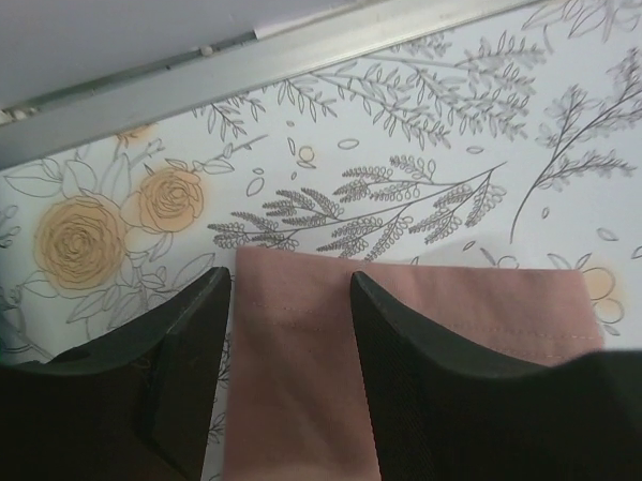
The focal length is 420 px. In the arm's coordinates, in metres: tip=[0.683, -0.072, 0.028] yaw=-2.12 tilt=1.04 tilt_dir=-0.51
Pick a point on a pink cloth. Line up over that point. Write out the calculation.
Pink cloth: pixel (297, 419)
Where the gripper would land: (288, 279)
Offset right in the image ≈ 0.004 m
Offset up in the image ≈ -0.050 m
Image right, in the arm's axes = (cos(yaw), sin(yaw)) = (cos(-2.12), sin(-2.12)) = (-0.522, -0.853)
Image up, in the arm's axes = (-sin(yaw), cos(yaw)) = (0.853, -0.522)
Move = offset right * image right + offset up * image up = 0.004 * (-0.522, -0.853) + (-0.050) * (0.853, -0.522) = (-0.045, 0.023) m
Target = tip + move = (0.683, -0.072) + (-0.045, 0.023) = (0.638, -0.049) m
Distance to move = sqrt((-0.045)^2 + 0.023^2) = 0.051 m
Already lined up (within 0.02 m)? 0.051 >= 0.02, so no
